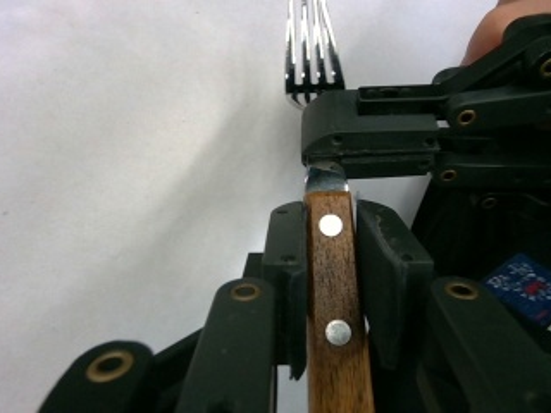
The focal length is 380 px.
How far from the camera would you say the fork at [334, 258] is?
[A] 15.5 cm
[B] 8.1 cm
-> B
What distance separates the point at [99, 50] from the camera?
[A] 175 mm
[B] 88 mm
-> A
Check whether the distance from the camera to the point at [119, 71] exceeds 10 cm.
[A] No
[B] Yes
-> B
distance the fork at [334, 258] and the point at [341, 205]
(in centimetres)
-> 1.3 cm.
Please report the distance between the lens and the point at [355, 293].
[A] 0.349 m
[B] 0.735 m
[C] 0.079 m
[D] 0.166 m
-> C
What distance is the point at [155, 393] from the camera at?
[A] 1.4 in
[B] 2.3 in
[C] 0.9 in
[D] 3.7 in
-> B
